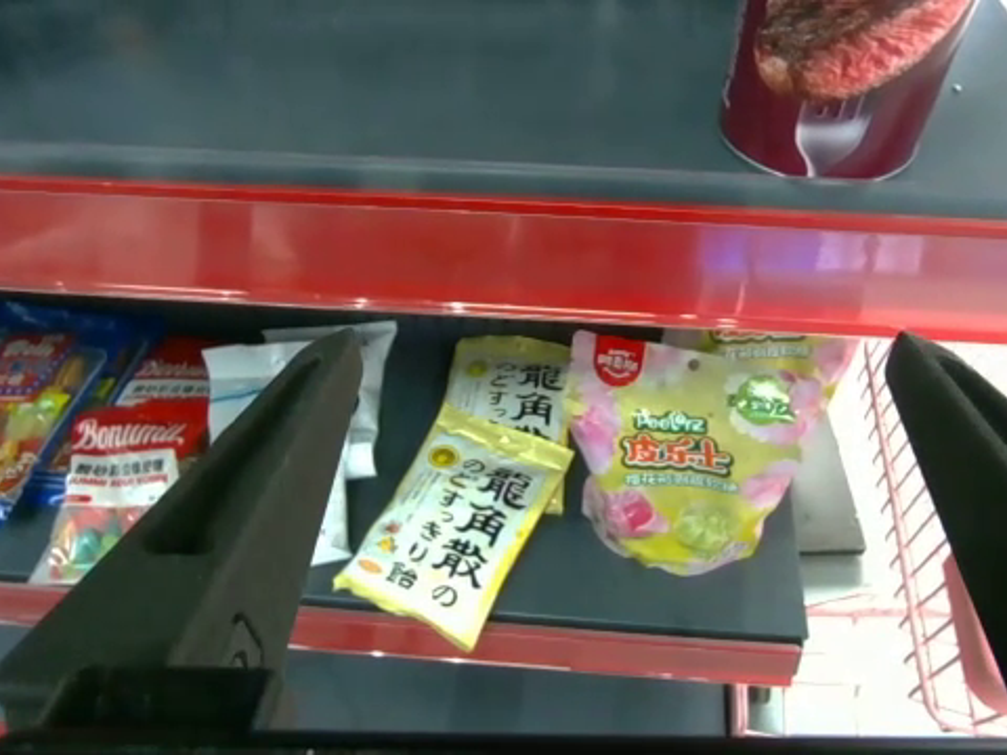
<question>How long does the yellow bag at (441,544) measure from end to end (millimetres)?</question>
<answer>Estimated 181 mm.</answer>
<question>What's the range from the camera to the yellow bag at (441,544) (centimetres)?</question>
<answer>56.2 cm from the camera.</answer>
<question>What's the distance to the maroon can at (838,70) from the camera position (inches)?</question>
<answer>The maroon can at (838,70) sits about 7.6 in away.</answer>
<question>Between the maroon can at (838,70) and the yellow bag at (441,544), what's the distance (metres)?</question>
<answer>roughly 0.468 m</answer>
